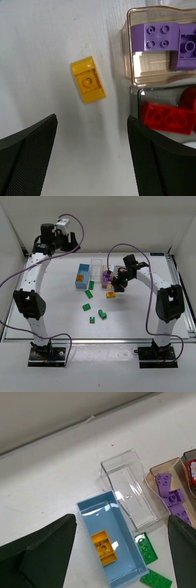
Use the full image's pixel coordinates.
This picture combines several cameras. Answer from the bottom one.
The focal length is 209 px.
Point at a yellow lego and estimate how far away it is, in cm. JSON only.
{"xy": [103, 547], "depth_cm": 39.9}
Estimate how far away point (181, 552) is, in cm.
10.9
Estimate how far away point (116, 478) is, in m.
0.49
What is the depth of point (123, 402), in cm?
54.9
